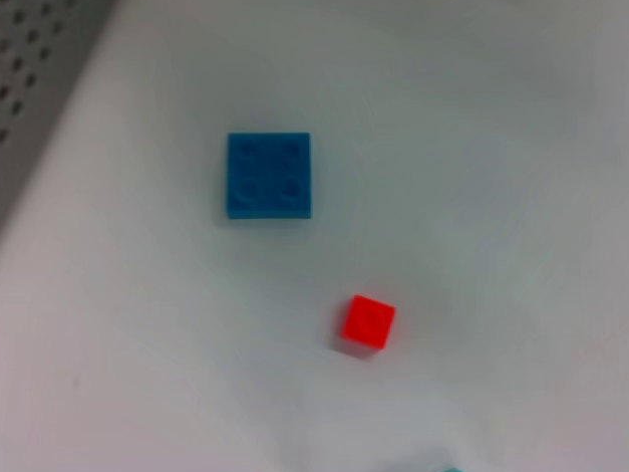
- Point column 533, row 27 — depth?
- 0.260 metres
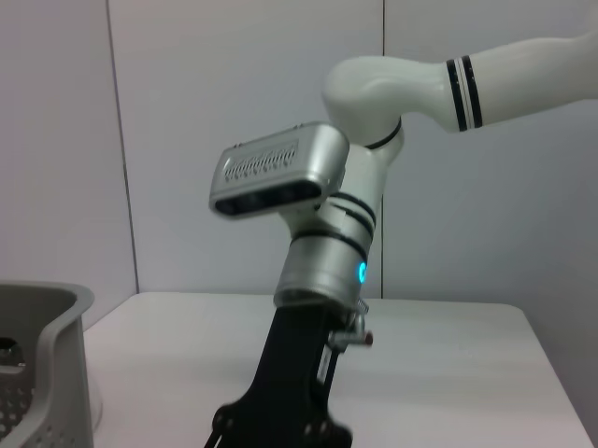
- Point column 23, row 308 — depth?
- 0.375 metres
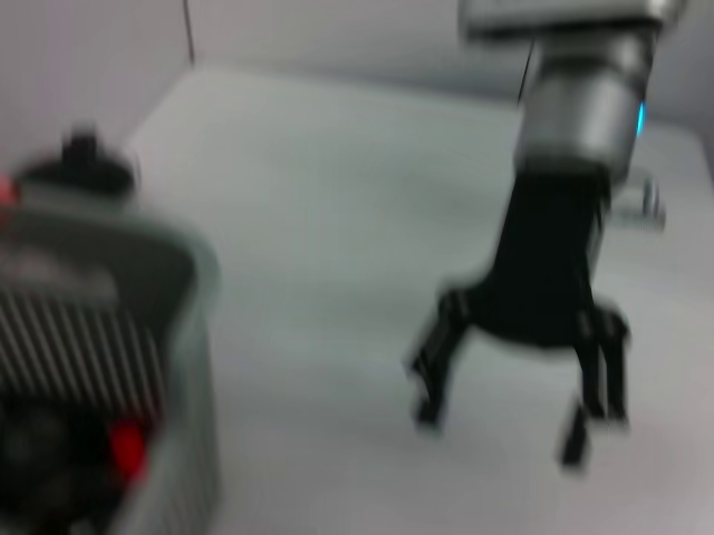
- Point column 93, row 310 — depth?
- 0.374 metres
